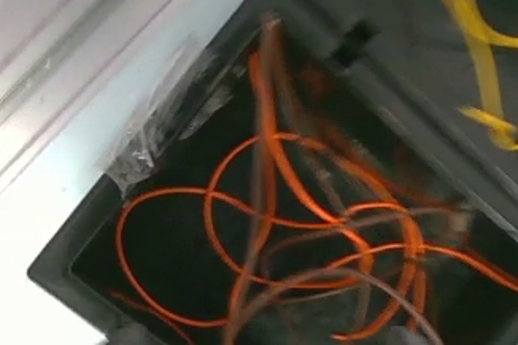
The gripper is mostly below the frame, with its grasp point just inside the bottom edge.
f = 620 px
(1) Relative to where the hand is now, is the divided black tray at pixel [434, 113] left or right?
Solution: right
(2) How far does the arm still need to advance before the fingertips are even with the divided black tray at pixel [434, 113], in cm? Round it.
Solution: 9
